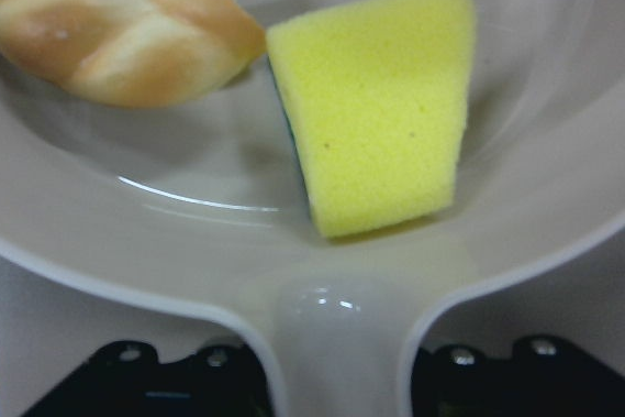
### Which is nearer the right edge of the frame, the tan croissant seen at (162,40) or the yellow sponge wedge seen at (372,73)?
The yellow sponge wedge

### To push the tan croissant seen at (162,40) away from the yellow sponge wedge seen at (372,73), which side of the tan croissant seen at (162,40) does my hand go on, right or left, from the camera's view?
Right

